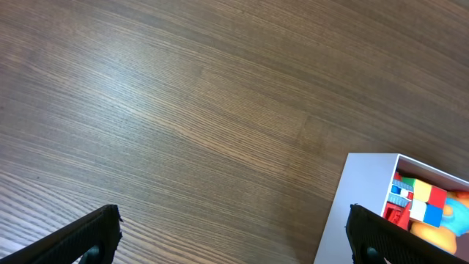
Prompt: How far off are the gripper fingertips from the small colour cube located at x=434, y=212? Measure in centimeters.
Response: 33.6

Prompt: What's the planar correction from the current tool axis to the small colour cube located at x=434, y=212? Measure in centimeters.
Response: right: 25.6 and down: 15.2

